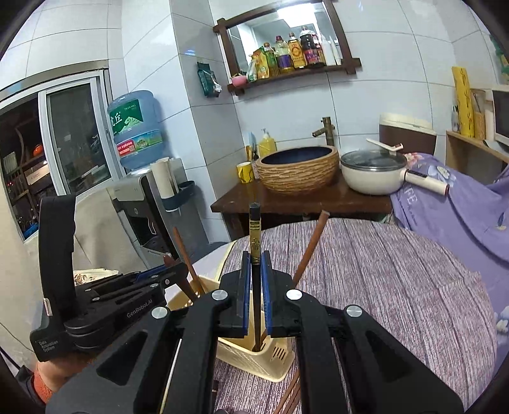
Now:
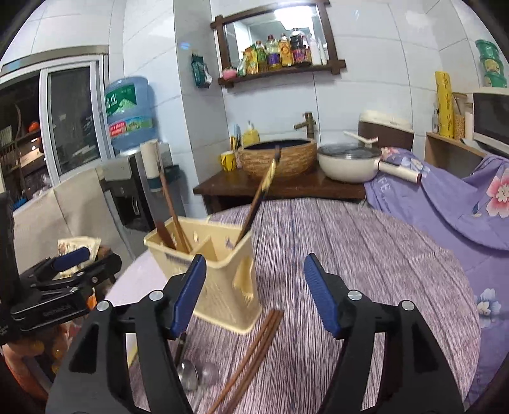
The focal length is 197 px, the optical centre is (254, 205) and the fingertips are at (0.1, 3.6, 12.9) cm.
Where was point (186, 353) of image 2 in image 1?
[220, 402]
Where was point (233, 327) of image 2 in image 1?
[266, 376]
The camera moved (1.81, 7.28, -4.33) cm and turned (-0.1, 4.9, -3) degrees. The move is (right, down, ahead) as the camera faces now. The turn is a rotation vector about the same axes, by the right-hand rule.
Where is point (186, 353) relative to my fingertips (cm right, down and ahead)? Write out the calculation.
In image 1: (220, 402)
Lens distortion: too large to triangulate
Depth: about 21.8 cm
Right of the camera: about -10.1 cm
Down from the camera: about 22.2 cm
Offset = (right, down, depth) - fingertips = (-10.1, 22.2, 21.8) - (0.1, 3.6, 12.9) = (-10.2, 18.6, 8.9) cm
If I closed now, would that point be between the fingertips? no
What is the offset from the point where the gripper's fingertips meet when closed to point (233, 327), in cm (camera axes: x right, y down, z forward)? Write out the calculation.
In image 1: (266, 376)
Lens distortion: too large to triangulate
Depth: about 25.6 cm
Right of the camera: about -3.2 cm
Down from the camera: about 18.5 cm
Offset = (right, down, depth) - fingertips = (-3.2, 18.5, 25.6) - (0.1, 3.6, 12.9) = (-3.3, 14.9, 12.7) cm
If I closed now, would that point be between the fingertips? no
